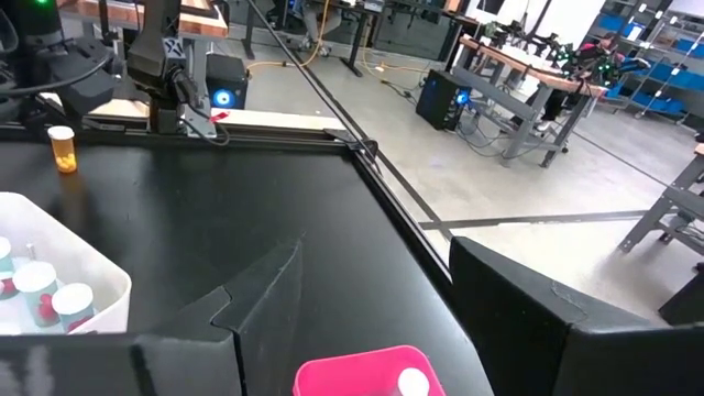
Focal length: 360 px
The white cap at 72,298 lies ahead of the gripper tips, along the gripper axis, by 0.150 metres.
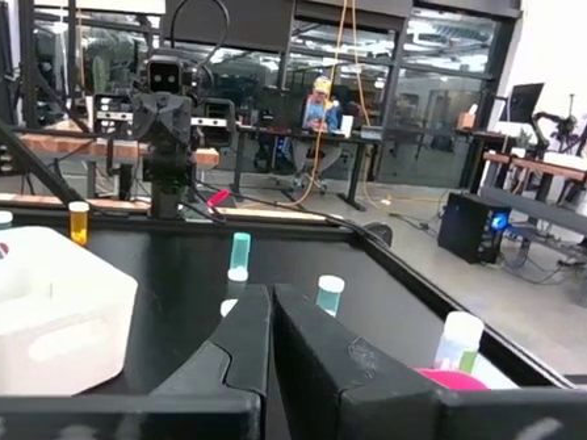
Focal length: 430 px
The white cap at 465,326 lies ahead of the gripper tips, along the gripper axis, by 0.243 metres.
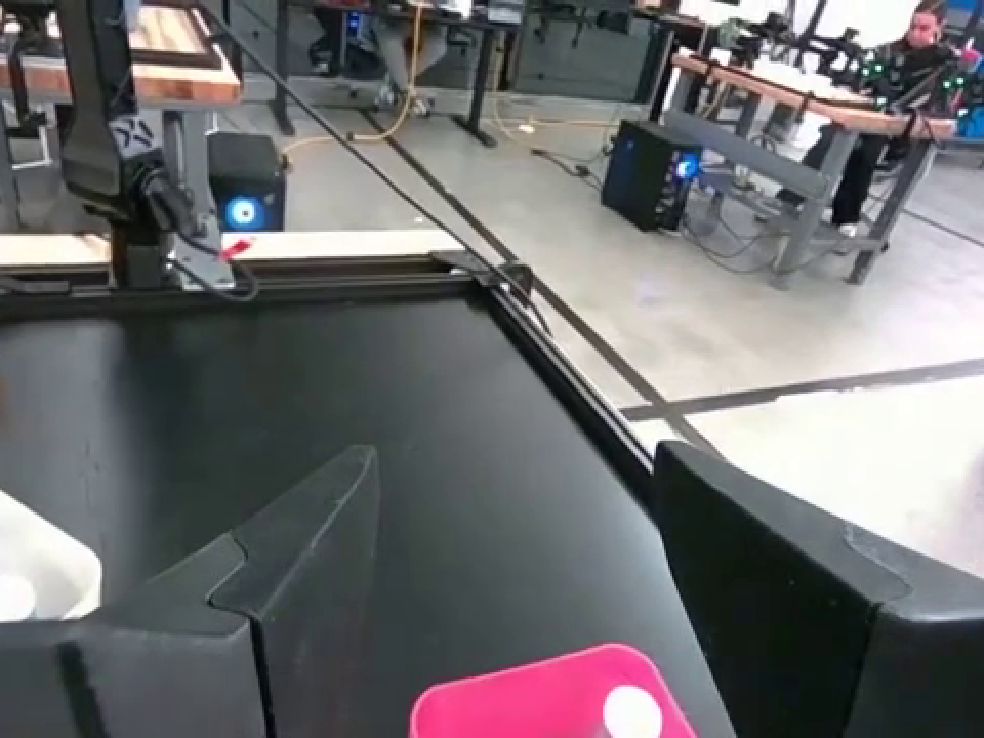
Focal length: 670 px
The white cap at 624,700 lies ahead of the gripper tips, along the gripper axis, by 0.139 metres.
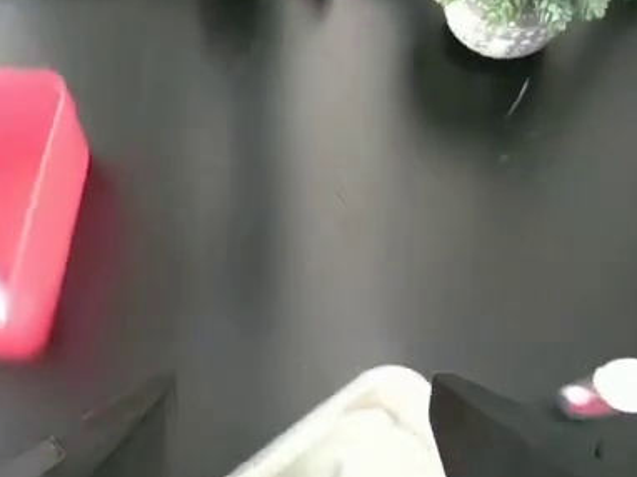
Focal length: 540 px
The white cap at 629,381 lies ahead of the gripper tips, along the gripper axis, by 0.142 metres.
